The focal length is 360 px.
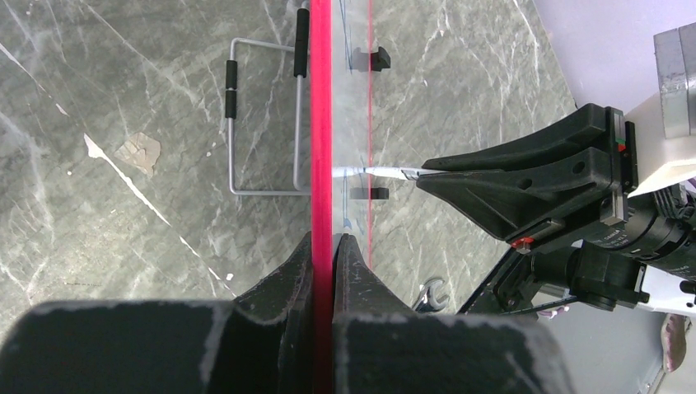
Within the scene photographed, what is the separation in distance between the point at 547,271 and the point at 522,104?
256 millimetres

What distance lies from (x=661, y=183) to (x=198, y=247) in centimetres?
35.1

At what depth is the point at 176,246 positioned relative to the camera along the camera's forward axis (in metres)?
0.328

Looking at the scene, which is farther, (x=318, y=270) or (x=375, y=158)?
(x=375, y=158)

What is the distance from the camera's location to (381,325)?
0.034 m

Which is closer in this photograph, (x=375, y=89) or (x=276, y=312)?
(x=276, y=312)

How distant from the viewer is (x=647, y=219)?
0.223 meters

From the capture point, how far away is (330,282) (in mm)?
97

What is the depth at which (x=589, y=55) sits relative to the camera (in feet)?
1.937

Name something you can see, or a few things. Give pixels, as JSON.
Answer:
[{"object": "wire stand", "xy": [261, 114]}]

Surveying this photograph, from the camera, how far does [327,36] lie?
101mm

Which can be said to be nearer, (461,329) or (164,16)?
(461,329)

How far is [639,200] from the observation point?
0.728ft

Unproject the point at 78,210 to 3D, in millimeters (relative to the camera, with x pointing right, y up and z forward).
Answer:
(-225, -11, 293)

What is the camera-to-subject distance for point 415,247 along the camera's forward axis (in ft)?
1.499

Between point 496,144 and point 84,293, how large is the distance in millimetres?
519

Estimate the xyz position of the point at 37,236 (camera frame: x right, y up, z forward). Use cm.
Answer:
(-25.0, -3.2, 28.1)

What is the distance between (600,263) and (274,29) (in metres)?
0.479
